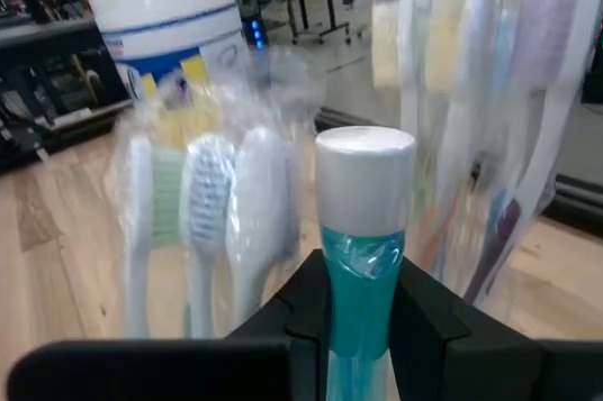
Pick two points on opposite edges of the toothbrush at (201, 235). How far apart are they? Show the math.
Actual size ≈ 1.1 cm
Opposite edges: (180, 233), (223, 238)
Apparent size = √((223 − 180)² + (238 − 233)²) = 43 px
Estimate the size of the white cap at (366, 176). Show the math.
Actual size ≈ 2.5 cm
Opposite edges: (366, 127), (366, 235)
Apparent size = 235 − 127 = 108 px
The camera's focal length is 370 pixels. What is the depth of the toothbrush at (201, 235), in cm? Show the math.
Depth = focal length × actual size / apparent size = 370 × 1.1 / 43 = 9.5 cm
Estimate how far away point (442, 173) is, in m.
0.13
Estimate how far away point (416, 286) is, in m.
0.08
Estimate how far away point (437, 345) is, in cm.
6.3
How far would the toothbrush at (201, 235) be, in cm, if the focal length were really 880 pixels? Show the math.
Depth = focal length × actual size / apparent size = 880 × 1.1 / 43 = 22.5 cm
